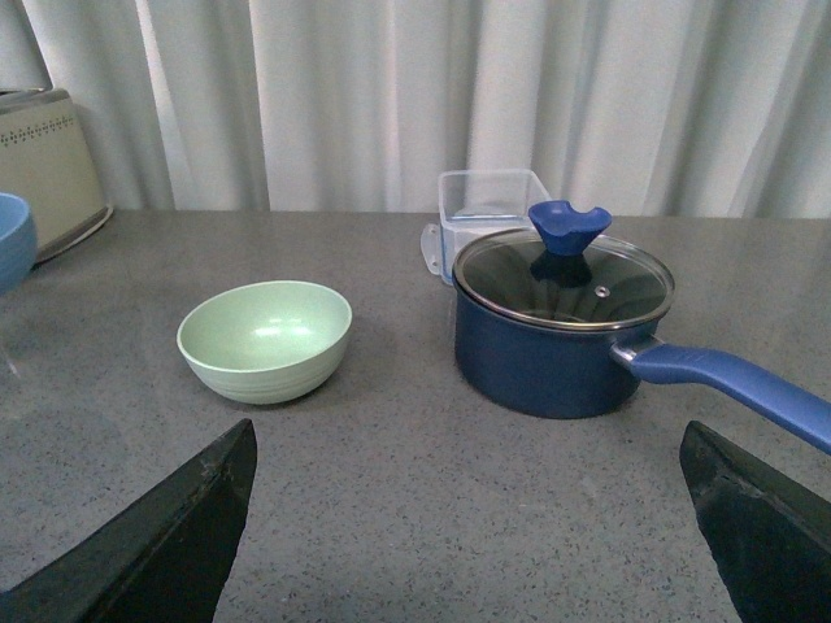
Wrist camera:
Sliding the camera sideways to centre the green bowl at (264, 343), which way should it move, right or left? left
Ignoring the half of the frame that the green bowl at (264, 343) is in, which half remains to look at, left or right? right
